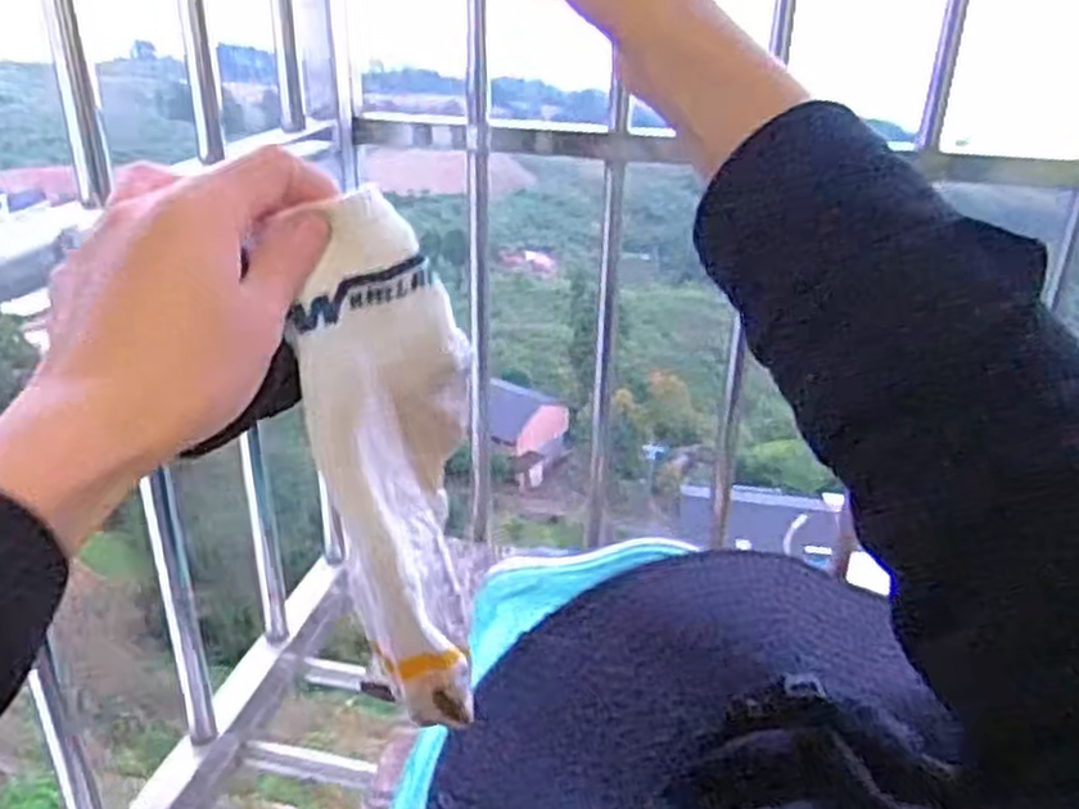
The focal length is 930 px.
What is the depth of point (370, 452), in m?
0.34
